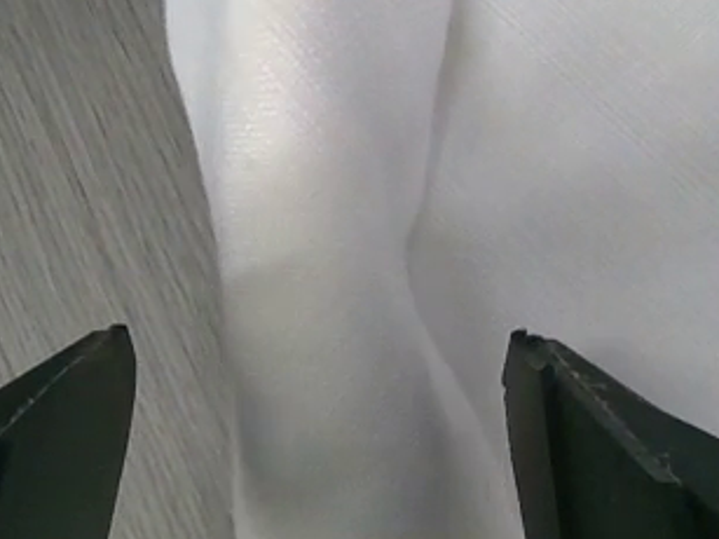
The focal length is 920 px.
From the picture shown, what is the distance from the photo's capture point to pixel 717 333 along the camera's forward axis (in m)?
0.16

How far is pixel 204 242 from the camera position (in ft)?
0.61

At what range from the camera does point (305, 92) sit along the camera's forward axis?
15.4 cm

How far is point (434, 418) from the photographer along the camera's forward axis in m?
0.17

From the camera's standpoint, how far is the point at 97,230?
0.627 feet

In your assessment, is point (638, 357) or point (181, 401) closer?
point (638, 357)

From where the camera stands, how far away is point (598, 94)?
160 millimetres

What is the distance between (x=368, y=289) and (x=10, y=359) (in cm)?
9.0

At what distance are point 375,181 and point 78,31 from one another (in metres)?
0.07

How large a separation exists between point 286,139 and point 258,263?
2.2 cm

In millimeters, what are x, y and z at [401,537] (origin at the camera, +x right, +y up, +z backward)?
(8, -48, -166)

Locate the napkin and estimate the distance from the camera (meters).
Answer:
(333, 462), 0.166 meters

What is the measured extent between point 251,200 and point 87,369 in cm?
4.6

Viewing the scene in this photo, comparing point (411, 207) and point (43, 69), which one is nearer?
point (411, 207)

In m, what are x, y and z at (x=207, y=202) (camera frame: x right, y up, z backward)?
(-0.031, 0.013, -0.184)

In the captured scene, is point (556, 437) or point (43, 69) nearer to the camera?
point (556, 437)

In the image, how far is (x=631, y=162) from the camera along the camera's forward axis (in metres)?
0.16

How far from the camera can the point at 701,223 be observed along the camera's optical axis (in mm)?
158
